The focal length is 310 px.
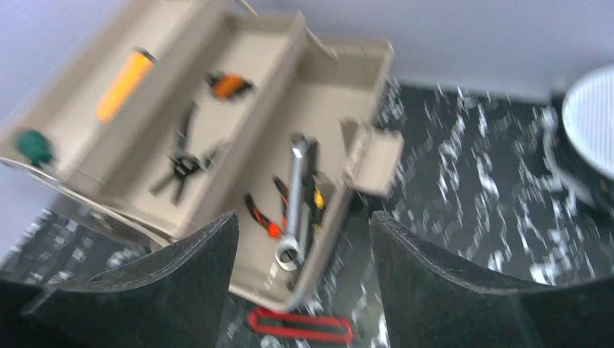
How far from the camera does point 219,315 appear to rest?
11.7 cm

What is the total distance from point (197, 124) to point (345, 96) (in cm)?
27.7

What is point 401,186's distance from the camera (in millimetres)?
513

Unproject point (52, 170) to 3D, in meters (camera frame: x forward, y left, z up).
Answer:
(0.411, 0.337, 0.010)

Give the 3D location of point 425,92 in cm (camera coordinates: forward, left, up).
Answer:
(58.7, -22.1, 15.9)

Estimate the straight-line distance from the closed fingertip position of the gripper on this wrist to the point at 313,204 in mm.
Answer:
312

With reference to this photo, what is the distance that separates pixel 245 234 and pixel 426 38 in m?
0.432

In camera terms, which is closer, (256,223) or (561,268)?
(561,268)

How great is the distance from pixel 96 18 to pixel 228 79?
38.9 centimetres

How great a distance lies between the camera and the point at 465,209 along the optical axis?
1.541 feet

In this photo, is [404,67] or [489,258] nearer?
[489,258]

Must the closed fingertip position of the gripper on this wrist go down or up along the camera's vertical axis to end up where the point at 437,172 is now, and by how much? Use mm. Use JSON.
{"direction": "up", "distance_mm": 27}

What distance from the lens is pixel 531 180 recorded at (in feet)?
1.512

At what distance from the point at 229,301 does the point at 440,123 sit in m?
0.459

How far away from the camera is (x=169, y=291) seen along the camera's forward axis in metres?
0.075

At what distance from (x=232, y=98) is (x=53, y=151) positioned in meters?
0.254

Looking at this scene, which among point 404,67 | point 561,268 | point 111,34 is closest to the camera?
point 561,268

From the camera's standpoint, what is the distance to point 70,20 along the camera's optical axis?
60.8 centimetres

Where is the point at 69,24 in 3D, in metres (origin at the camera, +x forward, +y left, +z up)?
(0.608, 0.467, 0.299)

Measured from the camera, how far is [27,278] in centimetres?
60.8

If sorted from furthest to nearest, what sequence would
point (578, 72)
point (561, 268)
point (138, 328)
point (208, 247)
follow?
1. point (578, 72)
2. point (561, 268)
3. point (208, 247)
4. point (138, 328)

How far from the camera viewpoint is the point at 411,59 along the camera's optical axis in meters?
0.543

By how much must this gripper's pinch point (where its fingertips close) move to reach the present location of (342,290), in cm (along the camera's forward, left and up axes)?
(30.4, -5.3, -14.4)

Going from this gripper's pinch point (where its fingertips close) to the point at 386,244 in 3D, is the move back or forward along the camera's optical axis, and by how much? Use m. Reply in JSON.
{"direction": "back", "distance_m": 0.031}

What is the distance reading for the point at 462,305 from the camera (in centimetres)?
6.1

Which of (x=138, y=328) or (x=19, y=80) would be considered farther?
(x=19, y=80)

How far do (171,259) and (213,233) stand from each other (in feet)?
0.076
